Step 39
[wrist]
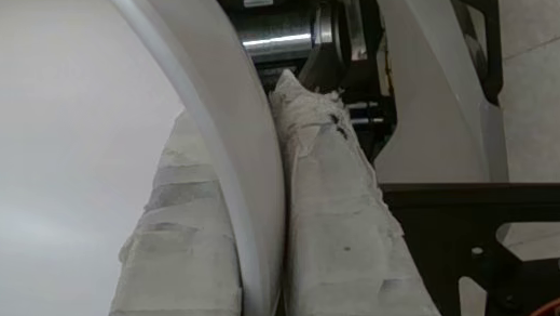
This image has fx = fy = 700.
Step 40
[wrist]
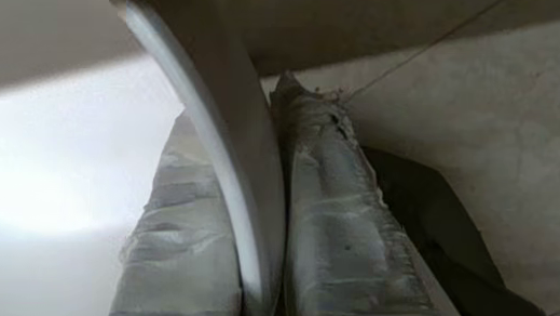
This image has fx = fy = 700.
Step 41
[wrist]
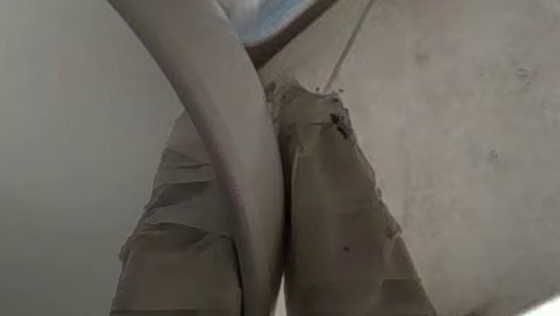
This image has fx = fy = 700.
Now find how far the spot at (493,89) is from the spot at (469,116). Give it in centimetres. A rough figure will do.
Approximately 3 centimetres.
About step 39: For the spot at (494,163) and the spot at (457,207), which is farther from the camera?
The spot at (494,163) sits farther back.
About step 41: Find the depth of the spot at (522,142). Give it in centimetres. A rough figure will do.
Maybe 67 centimetres.
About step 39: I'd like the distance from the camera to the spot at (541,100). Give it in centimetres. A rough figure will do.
About 120 centimetres.
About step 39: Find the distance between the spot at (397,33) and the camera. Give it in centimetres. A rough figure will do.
Roughly 95 centimetres from the viewpoint.
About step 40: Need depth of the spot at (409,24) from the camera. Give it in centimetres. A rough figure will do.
Roughly 70 centimetres.
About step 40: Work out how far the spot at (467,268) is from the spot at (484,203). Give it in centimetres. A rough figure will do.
23 centimetres or so.
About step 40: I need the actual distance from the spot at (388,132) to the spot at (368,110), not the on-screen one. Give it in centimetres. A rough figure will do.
Estimated: 3 centimetres.
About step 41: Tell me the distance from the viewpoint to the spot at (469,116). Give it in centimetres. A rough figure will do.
68 centimetres.
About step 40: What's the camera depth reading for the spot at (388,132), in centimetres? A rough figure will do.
76 centimetres.
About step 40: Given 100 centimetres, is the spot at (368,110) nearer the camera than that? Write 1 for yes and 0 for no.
1
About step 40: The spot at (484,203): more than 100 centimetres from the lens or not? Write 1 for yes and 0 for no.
0
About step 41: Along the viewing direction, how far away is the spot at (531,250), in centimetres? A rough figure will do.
It's about 71 centimetres away.
